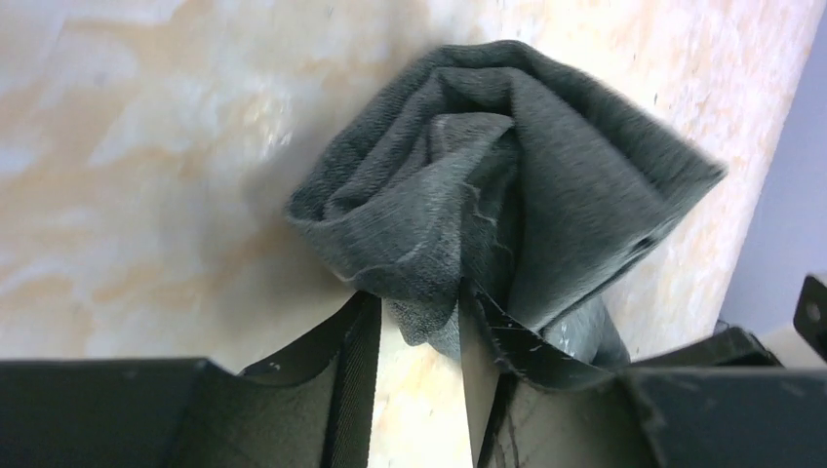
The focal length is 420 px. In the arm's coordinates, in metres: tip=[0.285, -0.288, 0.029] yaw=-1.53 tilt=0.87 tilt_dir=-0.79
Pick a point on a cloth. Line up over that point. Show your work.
Cloth: at (497, 177)
Spot straight below the gripper: (420, 288)
Gap right in the picture: about 0.026 m
Gap up in the picture: about 0.038 m
Picture right, in the arm's axes = (cos(yaw), sin(yaw)) = (cos(-1.53), sin(-1.53)) = (0.041, -0.999)
Picture up, in the arm's axes = (-sin(yaw), cos(yaw)) = (0.999, 0.041)
Move = gap right * picture right + gap up * picture up = 0.026 * (0.041, -0.999) + 0.038 * (0.999, 0.041) = (0.039, -0.024) m
New position = tip + move = (0.285, -0.288) + (0.039, -0.024) = (0.324, -0.312) m
Distance to move = sqrt(0.039^2 + (-0.024)^2) = 0.046 m
Lined up to begin with (within 0.02 m)? 0.046 >= 0.02, so no
